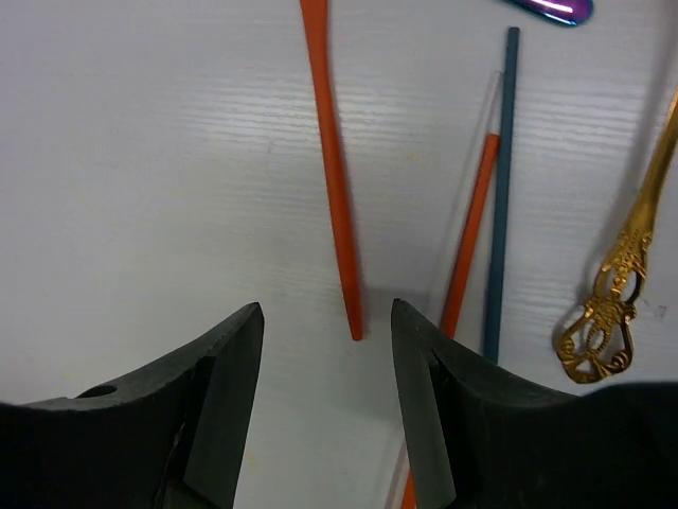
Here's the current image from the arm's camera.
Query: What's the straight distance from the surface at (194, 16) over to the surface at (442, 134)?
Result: approx 4.7 inches
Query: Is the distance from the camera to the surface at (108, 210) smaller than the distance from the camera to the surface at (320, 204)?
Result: no
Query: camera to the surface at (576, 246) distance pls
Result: Somewhere near 6.1 inches.
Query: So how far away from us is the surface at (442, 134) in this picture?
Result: Looks like 6.3 inches.
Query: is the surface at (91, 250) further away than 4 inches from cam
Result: yes
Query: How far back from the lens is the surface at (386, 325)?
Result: It's about 7.2 inches away.
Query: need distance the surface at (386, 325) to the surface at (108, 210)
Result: About 6.0 inches, straight-line.
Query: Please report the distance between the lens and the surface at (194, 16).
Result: That's 7.0 inches.
